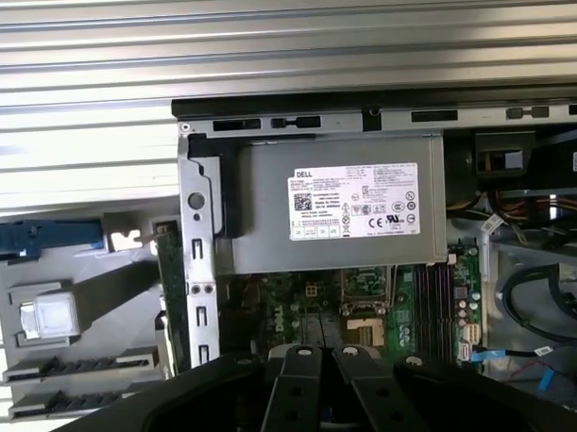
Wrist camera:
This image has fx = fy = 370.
Which is more close to camera, the point at (113, 338) or the point at (206, 133)?
The point at (206, 133)
Now find how far the point at (164, 144) is from the point at (222, 257).
~8.0 inches
Under 20 inches from the camera, the point at (164, 144)?
Yep
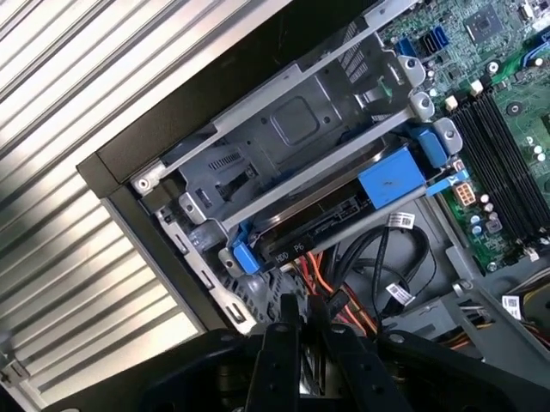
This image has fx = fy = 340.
Which is more close to camera, the point at (428, 145) or the point at (108, 50)?
The point at (428, 145)
Now find how far the point at (40, 106) is from the point at (516, 385).
~16.5 inches
Under 8.5 inches from the camera, the point at (139, 250)?
Yep
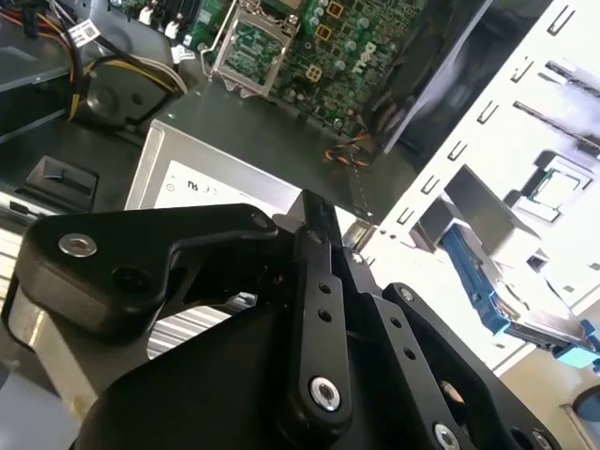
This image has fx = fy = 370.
Which is more close to camera, the point at (493, 298) or the point at (422, 211)?
The point at (422, 211)
Now find how far the point at (392, 356) is from the point at (530, 175).
~14.7 inches
Under 1 inch from the camera, the point at (392, 356)?
Nope
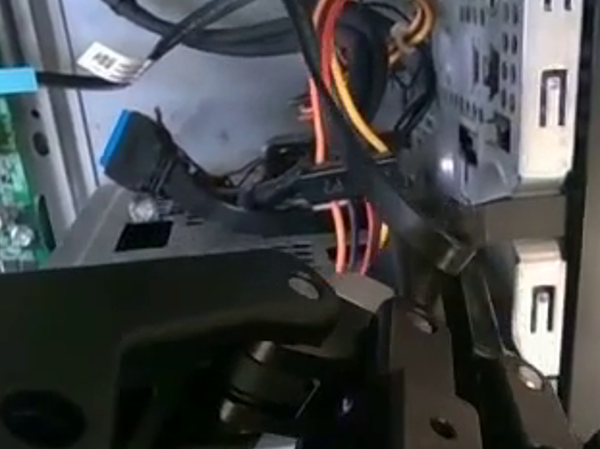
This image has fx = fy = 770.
Which is more close to camera, the point at (31, 284) or the point at (400, 49)?
The point at (31, 284)
Now find how far the point at (282, 33) is from the point at (191, 0).
~2.2 inches
Under 2.4 inches from the camera, the point at (139, 307)?
Nope
